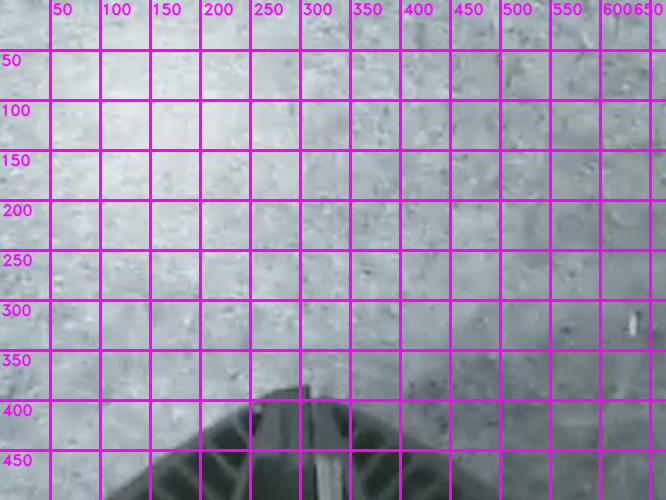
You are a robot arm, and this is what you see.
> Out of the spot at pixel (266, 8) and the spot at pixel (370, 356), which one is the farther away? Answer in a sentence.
The more distant is the spot at pixel (266, 8).
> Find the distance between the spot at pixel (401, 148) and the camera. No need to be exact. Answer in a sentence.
The camera is 8 inches from the spot at pixel (401, 148).
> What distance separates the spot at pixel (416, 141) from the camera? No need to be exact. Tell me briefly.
Roughly 8 inches from the viewpoint.
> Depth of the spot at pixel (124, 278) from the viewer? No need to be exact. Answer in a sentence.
It's about 7 inches away.
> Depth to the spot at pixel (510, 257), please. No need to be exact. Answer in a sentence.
I'd estimate 7 inches.
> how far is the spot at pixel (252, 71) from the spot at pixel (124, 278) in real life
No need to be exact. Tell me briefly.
~2 inches
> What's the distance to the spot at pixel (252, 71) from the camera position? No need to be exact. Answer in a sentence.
The camera is 8 inches from the spot at pixel (252, 71).
